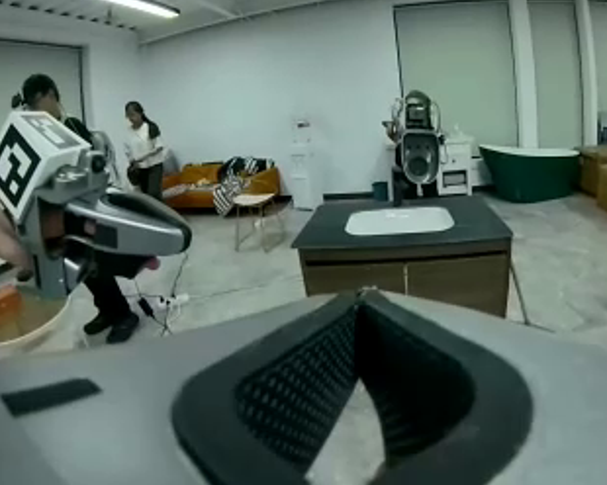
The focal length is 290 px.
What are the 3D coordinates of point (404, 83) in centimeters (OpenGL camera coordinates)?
(129.2, 203.2, -329.1)

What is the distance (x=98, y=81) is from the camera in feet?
12.147

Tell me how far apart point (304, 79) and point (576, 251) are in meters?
3.687

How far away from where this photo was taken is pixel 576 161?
2497 mm

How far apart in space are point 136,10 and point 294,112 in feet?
9.282

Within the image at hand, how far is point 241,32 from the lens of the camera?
3571 mm

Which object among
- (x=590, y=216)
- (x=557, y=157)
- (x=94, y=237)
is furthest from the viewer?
(x=557, y=157)

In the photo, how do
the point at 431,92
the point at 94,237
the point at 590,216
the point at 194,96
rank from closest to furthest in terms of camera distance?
the point at 94,237 → the point at 590,216 → the point at 431,92 → the point at 194,96

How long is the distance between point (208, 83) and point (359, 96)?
92.61 inches

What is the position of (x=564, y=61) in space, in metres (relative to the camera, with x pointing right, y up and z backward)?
(3.463, 2.175, -2.466)

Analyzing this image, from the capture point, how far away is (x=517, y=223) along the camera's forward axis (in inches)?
98.26

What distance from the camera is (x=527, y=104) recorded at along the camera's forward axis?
109.88 inches

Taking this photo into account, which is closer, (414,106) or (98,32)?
(414,106)

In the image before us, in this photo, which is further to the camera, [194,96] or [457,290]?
[194,96]

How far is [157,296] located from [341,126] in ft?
9.515

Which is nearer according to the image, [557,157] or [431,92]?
[557,157]

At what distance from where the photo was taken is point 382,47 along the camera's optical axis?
3118 mm

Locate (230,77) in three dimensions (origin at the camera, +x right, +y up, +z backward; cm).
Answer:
(-116.9, 235.0, -390.2)

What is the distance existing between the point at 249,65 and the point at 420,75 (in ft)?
8.004

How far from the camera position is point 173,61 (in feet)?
13.425

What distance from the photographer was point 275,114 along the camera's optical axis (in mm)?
3924

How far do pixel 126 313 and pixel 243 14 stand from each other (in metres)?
3.827

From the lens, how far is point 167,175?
4.543 meters
